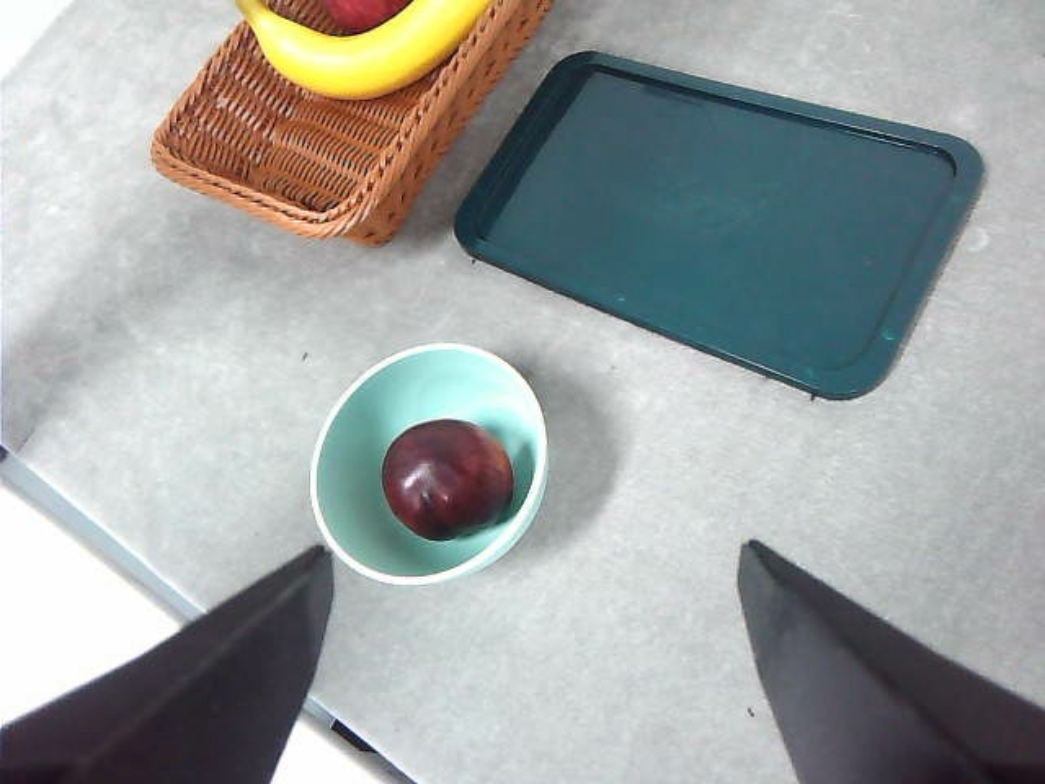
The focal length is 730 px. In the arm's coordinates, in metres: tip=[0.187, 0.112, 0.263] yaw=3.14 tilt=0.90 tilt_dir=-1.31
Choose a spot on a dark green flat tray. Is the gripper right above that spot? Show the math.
Dark green flat tray: at (719, 213)
Spot straight below the gripper: (702, 699)
Offset right in the picture ~ 0.037 m
Offset up in the picture ~ 0.253 m
Picture right, in the arm's axes = (cos(yaw), sin(yaw)) = (cos(3.14), sin(3.14)) = (-1.000, 0.002)
Picture up, in the arm's axes = (-sin(yaw), cos(yaw)) = (-0.002, -1.000)
Move = offset right * picture right + offset up * picture up = 0.037 * (-1.000, 0.002) + 0.253 * (-0.002, -1.000) = (-0.038, -0.253) m
Target = tip + move = (0.187, 0.112) + (-0.038, -0.253) = (0.149, -0.141) m
Length of the move = sqrt((-0.038)**2 + (-0.253)**2) = 0.256 m
Lined up (within 0.02 m)? 0.256 >= 0.02, so no
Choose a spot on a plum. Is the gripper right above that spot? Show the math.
Plum: at (448, 477)
Spot straight below the gripper: (702, 699)
Offset right in the picture ~ -0.099 m
Offset up in the picture ~ 0.091 m
Picture right, in the arm's axes = (cos(yaw), sin(yaw)) = (cos(3.14), sin(3.14)) = (-1.000, 0.002)
Picture up, in the arm's axes = (-sin(yaw), cos(yaw)) = (-0.002, -1.000)
Move = offset right * picture right + offset up * picture up = -0.099 * (-1.000, 0.002) + 0.091 * (-0.002, -1.000) = (0.099, -0.091) m
Target = tip + move = (0.187, 0.112) + (0.099, -0.091) = (0.286, 0.021) m
Length of the move = sqrt(0.099**2 + (-0.091)**2) = 0.134 m
Lined up (within 0.02 m)? 0.134 >= 0.02, so no
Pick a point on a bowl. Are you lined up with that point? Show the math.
Bowl: at (351, 433)
Spot straight below the gripper: (702, 699)
Offset right in the picture ~ -0.159 m
Offset up in the picture ~ 0.125 m
Picture right, in the arm's axes = (cos(yaw), sin(yaw)) = (cos(3.14), sin(3.14)) = (-1.000, 0.002)
Picture up, in the arm's axes = (-sin(yaw), cos(yaw)) = (-0.002, -1.000)
Move = offset right * picture right + offset up * picture up = -0.159 * (-1.000, 0.002) + 0.125 * (-0.002, -1.000) = (0.159, -0.125) m
Target = tip + move = (0.187, 0.112) + (0.159, -0.125) = (0.346, -0.013) m
Length of the move = sqrt(0.159**2 + (-0.125)**2) = 0.202 m
Lined up (within 0.02 m)? 0.202 >= 0.02, so no
